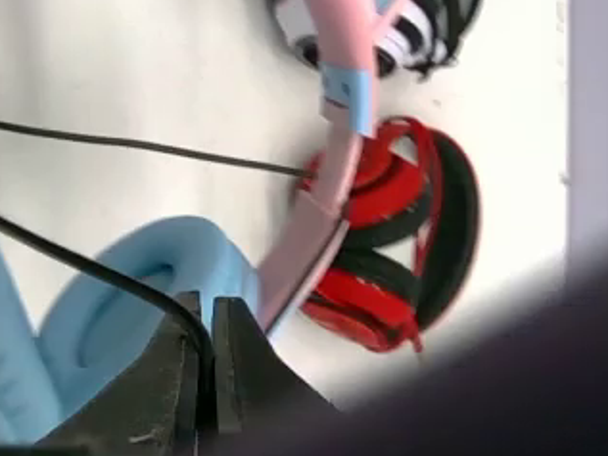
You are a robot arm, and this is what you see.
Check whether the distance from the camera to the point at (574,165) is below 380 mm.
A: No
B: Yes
A

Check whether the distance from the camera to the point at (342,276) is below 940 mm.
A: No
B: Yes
B

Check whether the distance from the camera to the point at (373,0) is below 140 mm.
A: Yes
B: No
B

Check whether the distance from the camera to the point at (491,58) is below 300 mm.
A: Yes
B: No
B

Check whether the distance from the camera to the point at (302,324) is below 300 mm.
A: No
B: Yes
A

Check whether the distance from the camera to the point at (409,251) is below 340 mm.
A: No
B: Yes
A

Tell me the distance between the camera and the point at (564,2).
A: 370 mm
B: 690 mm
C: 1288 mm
B

